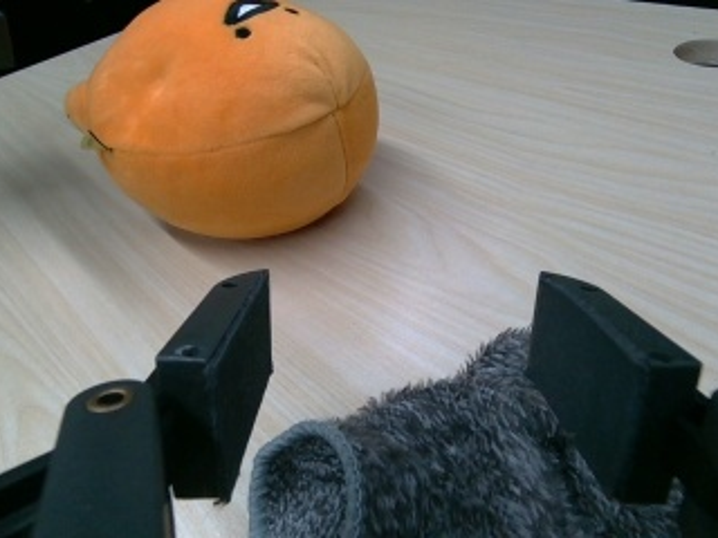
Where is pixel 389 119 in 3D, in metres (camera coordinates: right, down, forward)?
(0.020, -0.101, 0.329)

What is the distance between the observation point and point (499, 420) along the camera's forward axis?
0.429 ft

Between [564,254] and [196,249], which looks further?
[196,249]

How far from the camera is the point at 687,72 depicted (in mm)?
325

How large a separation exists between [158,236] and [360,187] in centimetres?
11.5

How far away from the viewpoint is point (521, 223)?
23.7 cm

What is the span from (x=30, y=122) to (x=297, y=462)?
41.3cm

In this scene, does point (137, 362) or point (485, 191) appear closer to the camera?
point (137, 362)

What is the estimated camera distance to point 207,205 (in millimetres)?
218

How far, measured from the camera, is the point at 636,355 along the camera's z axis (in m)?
0.06

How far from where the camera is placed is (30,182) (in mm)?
327

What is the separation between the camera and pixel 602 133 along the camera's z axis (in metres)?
0.28

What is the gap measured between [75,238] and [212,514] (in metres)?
0.19

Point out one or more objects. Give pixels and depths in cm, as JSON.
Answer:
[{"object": "grey fuzzy cloth", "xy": [463, 471], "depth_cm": 13.0}, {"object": "orange plush toy", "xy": [225, 124], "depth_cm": 20.1}]

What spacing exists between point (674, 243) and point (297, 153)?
0.17 metres

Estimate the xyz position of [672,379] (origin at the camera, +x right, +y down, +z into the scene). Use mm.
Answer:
(40, 14, 63)

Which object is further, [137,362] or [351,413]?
[137,362]

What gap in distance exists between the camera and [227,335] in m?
0.08
